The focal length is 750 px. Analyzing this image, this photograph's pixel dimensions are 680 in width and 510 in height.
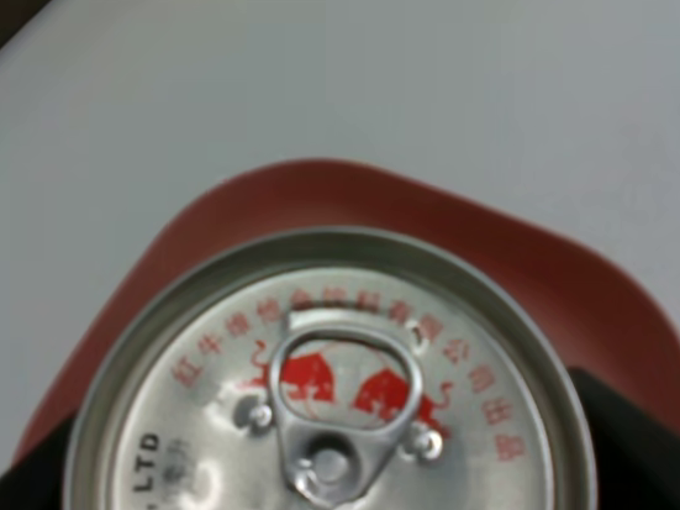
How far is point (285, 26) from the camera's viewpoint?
0.282 meters

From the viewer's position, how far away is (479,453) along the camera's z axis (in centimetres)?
9.5

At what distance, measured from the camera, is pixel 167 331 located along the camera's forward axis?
100 millimetres

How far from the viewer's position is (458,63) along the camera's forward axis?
263 mm

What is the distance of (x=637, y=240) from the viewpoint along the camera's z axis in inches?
8.77

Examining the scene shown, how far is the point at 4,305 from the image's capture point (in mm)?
234

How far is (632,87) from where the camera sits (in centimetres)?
25.0

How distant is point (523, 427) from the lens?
96 millimetres

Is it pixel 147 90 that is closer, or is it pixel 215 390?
pixel 215 390

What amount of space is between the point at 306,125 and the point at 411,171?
0.041 meters

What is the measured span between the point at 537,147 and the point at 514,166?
0.011m

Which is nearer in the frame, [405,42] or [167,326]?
[167,326]

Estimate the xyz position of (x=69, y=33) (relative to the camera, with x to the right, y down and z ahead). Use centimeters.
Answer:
(-10.2, -8.4, 28.2)

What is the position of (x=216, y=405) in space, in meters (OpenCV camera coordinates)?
(-0.016, 0.019, 0.096)

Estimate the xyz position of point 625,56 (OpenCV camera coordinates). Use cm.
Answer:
(9.6, -6.7, 25.7)

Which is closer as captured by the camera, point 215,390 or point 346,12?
point 215,390

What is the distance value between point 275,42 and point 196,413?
8.20 inches

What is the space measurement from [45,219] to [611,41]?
0.661 feet

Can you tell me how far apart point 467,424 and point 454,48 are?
0.644 ft

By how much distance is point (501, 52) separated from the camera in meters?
0.263

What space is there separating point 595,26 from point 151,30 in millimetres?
163
